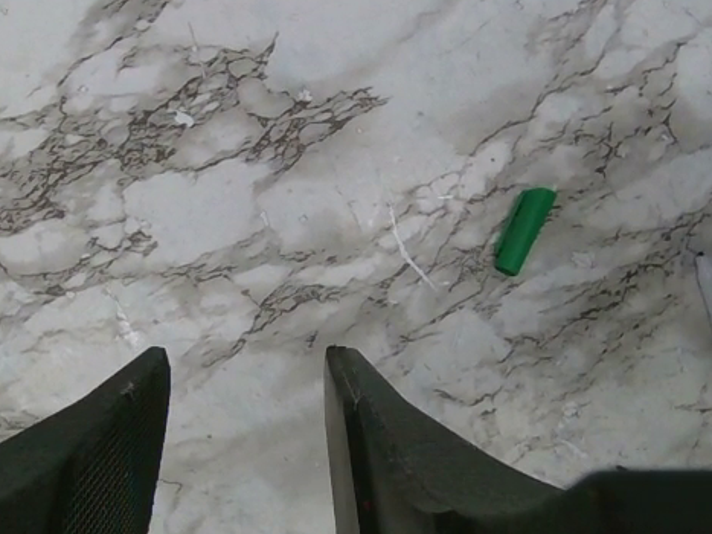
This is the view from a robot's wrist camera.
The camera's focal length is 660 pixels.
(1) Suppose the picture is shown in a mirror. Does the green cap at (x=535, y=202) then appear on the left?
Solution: yes
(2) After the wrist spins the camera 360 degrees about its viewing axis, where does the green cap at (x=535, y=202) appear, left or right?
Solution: right
